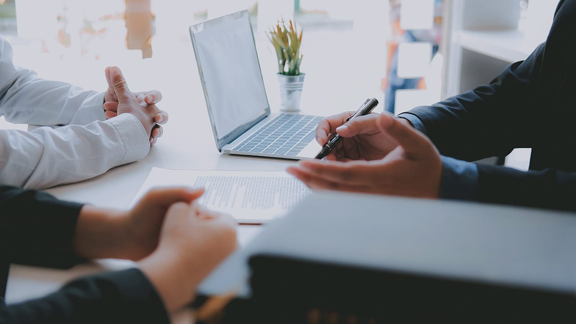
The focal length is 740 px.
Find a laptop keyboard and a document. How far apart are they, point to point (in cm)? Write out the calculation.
Laptop keyboard: pixel (282, 135), depth ≈ 128.8 cm
Document: pixel (236, 192), depth ≈ 103.3 cm
Gap in the image plane ≈ 10.8 cm
Depth gap = 128.8 - 103.3 = 25.5 cm
Total distance = √(gap in the image plane² + depth gap²) = √(10.8² + 25.5²) = 27.7 cm
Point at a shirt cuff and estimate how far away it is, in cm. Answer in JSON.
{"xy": [131, 137], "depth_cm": 115.0}
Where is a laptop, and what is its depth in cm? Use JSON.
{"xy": [245, 94], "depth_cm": 132.9}
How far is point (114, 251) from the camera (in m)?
0.859
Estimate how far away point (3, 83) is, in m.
1.374
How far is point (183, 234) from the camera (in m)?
0.813
